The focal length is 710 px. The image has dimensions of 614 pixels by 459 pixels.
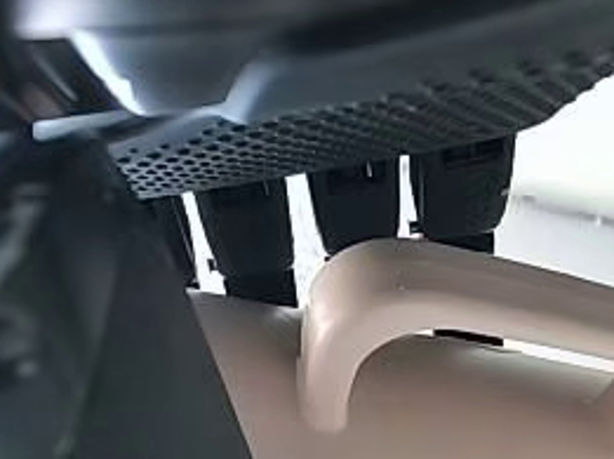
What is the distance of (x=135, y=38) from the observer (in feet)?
0.195

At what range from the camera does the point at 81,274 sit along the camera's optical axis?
2.42 inches

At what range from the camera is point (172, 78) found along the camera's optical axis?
2.51 inches

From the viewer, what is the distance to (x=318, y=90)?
6.8 centimetres

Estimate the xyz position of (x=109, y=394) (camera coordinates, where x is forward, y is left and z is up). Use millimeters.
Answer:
(63, 18, -15)

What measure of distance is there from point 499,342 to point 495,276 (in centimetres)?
2.7

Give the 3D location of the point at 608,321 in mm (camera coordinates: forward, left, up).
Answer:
(99, -42, -13)

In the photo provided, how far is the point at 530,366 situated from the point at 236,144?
2.37 inches

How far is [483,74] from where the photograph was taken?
0.229ft

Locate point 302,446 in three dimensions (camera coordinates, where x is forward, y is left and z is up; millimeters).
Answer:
(95, 1, -29)

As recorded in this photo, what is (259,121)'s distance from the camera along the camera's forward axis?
0.249 ft

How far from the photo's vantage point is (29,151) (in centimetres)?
6.1

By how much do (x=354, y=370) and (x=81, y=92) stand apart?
52mm

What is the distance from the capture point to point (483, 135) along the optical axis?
0.089 metres

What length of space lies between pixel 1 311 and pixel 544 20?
52 mm

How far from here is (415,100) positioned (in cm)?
7.6

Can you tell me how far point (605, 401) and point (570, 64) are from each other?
2.40 inches

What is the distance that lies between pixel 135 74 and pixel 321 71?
0.054ft
